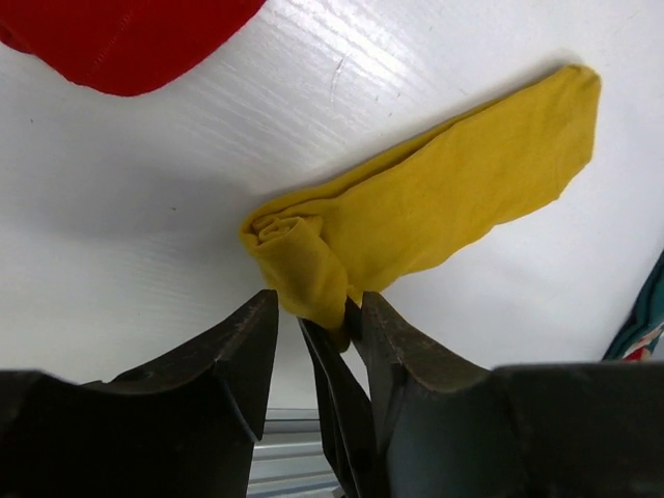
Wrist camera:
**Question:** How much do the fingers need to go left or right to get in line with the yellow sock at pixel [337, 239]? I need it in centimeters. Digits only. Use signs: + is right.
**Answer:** 0.7

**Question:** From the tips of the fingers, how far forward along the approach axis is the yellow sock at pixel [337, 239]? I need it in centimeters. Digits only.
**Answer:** 4.2

